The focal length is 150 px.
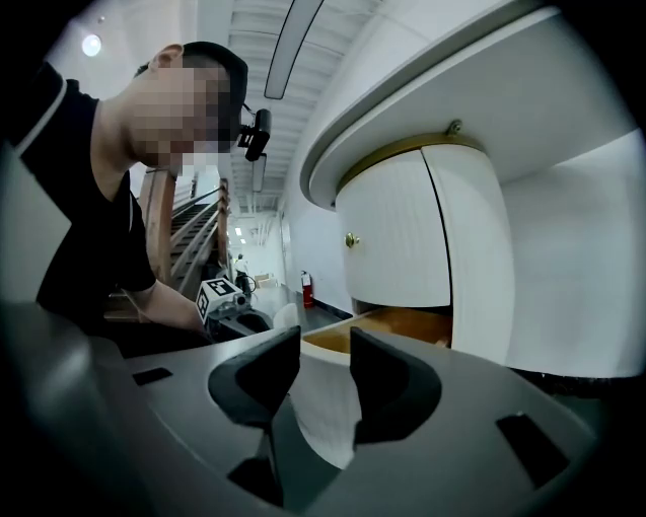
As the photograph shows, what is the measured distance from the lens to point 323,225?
5.655 ft

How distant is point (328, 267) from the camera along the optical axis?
1.690 meters

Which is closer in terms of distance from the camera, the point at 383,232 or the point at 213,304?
the point at 383,232

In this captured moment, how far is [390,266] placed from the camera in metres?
0.219

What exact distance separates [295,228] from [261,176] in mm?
1340

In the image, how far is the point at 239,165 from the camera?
2810 mm

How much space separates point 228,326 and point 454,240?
0.384 meters

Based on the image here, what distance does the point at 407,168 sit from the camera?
18.5 centimetres

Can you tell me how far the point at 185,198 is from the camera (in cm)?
407.9

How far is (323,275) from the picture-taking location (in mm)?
1847

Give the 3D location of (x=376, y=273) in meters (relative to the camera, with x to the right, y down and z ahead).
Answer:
(0.087, 0.024, 0.242)

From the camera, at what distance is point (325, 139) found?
203mm

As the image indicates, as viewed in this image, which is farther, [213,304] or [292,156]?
[292,156]

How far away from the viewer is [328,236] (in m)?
1.623

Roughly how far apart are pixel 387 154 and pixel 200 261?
88.91 inches

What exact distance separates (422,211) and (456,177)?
7.3cm

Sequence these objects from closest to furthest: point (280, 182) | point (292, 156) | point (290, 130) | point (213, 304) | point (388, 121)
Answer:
point (388, 121), point (213, 304), point (290, 130), point (292, 156), point (280, 182)

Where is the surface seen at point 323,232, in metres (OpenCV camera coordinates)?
(0.000, -0.297, 1.741)

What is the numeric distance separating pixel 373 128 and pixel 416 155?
0.073 metres

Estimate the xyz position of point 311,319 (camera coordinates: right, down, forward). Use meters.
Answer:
(-0.130, 0.718, 1.726)

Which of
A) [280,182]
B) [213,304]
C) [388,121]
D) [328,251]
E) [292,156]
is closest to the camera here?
[388,121]

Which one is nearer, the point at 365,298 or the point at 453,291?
the point at 453,291

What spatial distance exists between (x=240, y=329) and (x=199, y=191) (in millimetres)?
6827
